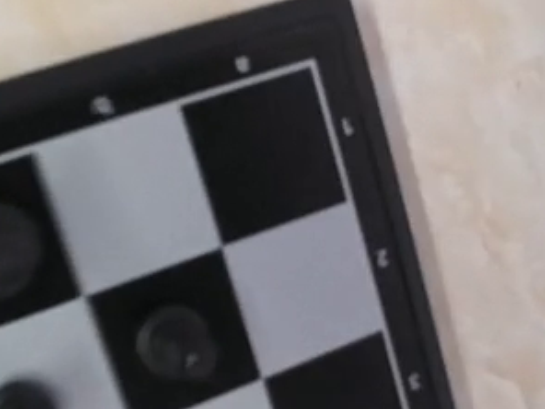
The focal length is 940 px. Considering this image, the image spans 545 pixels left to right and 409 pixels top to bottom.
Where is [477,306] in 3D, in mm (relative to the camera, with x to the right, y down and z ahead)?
(55, 27, 246)

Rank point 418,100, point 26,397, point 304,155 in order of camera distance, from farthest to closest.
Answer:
point 418,100, point 304,155, point 26,397

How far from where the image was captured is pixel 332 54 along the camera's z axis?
8.20 inches

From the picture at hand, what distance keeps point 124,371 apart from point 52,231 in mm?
34

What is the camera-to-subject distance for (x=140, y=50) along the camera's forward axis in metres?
0.193

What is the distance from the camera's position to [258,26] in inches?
7.95

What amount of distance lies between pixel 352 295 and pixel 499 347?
59mm

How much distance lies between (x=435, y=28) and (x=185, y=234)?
0.086 meters

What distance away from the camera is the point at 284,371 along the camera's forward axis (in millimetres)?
209

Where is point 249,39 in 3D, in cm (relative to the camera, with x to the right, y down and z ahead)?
(-0.5, -3.5, 20.1)

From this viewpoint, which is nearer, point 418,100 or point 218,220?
point 218,220

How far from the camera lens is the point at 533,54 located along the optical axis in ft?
0.807

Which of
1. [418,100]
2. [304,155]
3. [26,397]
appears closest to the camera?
[26,397]

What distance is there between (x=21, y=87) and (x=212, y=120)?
41mm

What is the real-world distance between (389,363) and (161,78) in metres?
0.085

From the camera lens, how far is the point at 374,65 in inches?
9.05

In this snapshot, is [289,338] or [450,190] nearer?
[289,338]

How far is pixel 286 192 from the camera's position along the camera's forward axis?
0.206 metres

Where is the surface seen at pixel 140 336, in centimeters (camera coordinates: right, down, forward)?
(-2.8, 2.8, 19.7)

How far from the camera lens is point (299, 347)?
21.0 centimetres

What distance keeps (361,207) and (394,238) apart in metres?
0.011

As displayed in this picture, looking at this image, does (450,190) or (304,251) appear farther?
(450,190)

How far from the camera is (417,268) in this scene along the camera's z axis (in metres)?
0.219
